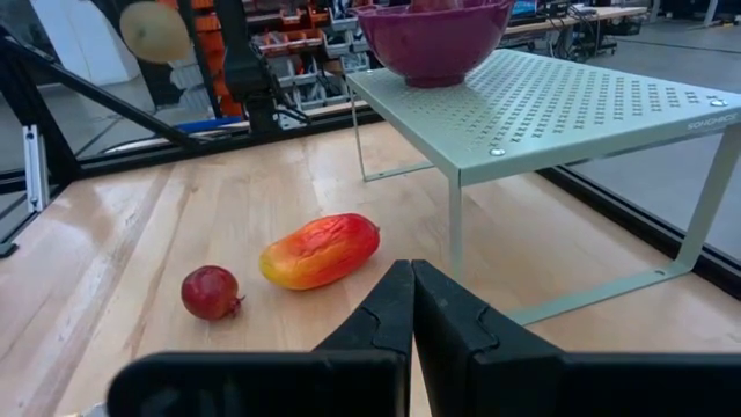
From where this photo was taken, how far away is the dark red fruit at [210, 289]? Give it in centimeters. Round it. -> About 33 centimeters.
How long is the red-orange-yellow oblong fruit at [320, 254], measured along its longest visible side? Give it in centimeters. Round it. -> Estimated 12 centimeters.
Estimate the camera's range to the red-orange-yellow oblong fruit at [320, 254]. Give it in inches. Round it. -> It's roughly 14 inches from the lens.
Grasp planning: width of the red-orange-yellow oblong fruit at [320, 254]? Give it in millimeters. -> 63 millimeters wide.
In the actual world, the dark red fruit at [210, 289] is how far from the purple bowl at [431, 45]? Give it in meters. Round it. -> They're about 0.29 meters apart.
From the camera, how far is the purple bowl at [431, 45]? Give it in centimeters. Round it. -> Close to 33 centimeters.
